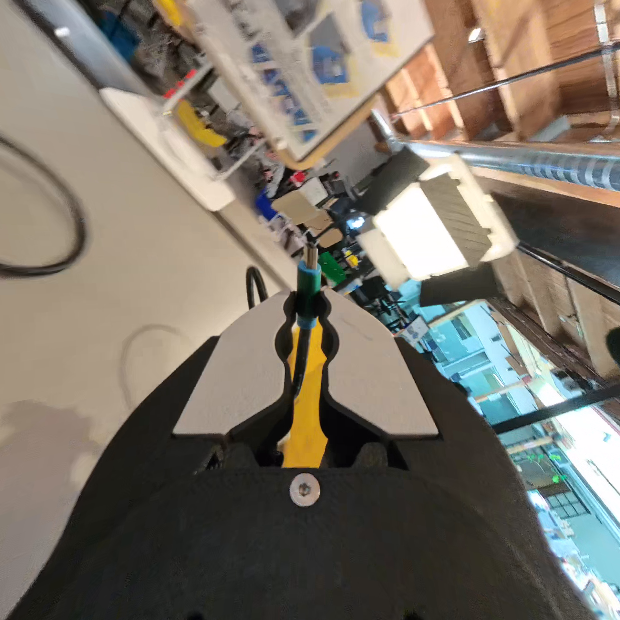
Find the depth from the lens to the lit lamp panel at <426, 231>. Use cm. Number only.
57.2

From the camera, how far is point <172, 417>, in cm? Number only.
6.8

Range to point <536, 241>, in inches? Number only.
107.0

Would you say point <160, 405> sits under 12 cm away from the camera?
Yes.

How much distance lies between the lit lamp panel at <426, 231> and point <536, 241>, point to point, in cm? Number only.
305.6

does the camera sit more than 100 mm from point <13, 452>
Yes.

